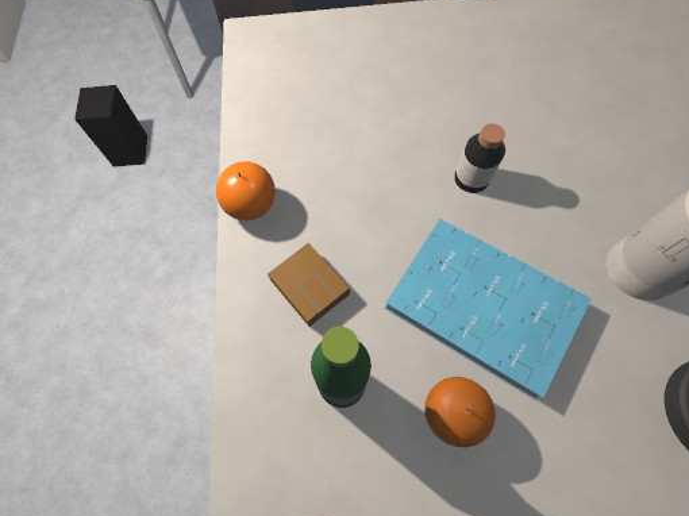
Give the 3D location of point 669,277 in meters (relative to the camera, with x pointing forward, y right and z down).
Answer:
(0.556, 0.375, 0.023)

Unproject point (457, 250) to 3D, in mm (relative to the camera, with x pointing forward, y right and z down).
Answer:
(621, 149, -10)

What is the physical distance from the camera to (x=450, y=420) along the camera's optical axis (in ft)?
1.637

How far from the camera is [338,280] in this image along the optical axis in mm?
603

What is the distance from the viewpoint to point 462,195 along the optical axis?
68.5 centimetres

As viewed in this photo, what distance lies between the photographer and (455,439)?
0.502 m

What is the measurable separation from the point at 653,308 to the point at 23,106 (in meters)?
2.170

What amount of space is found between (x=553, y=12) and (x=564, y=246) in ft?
1.479

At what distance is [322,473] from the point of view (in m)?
0.537

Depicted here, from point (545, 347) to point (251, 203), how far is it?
414 mm

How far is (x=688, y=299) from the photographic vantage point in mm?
624

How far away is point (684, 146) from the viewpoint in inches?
28.20

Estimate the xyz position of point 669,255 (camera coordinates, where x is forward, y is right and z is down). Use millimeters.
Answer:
(533, 359, -2)

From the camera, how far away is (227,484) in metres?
0.531

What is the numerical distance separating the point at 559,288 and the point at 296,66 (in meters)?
0.545

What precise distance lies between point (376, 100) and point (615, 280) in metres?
0.438

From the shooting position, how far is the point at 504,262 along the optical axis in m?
0.614
